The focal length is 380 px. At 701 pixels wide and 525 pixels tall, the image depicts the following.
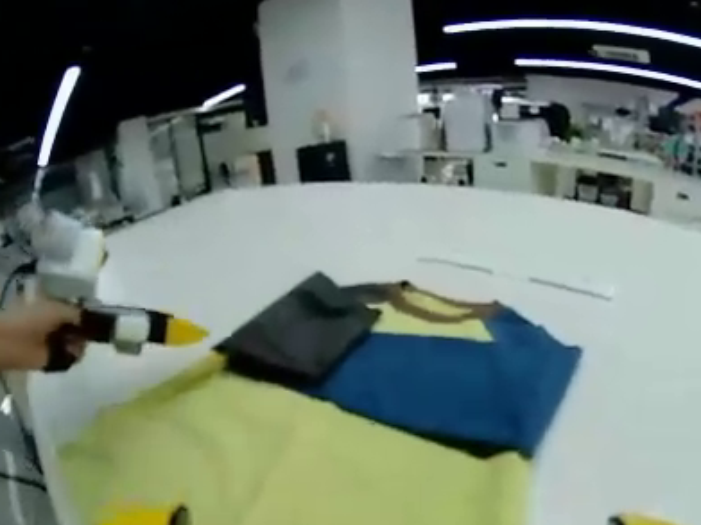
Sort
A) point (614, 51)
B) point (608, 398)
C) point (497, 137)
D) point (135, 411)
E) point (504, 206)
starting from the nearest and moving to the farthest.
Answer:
1. point (608, 398)
2. point (135, 411)
3. point (504, 206)
4. point (497, 137)
5. point (614, 51)

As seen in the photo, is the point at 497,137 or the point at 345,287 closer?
the point at 345,287

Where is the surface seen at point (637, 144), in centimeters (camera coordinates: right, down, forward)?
(390.7, -193.3, 403.4)

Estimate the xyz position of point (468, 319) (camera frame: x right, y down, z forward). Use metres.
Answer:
(0.125, 0.059, 0.381)

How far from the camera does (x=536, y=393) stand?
252 mm

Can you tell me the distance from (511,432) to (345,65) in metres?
3.217

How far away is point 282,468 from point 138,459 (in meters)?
0.138

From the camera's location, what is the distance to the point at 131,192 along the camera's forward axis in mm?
5261

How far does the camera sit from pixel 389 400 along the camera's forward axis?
279mm

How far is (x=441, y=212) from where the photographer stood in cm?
84.5

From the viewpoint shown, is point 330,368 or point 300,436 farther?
point 330,368

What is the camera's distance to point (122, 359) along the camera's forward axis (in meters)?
0.417

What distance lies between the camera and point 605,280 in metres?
0.446

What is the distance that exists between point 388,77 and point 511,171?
164.9 cm

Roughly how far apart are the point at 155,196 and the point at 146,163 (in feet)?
1.898

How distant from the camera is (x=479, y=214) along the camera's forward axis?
2.654 feet

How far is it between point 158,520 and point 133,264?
0.941 m

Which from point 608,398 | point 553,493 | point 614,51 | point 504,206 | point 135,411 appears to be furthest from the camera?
point 614,51

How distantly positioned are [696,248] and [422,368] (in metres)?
0.728

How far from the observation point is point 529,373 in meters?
0.276

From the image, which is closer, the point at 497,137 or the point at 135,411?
the point at 135,411

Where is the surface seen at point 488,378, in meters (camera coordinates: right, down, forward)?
(0.112, 0.093, 0.281)

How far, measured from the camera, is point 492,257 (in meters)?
0.561
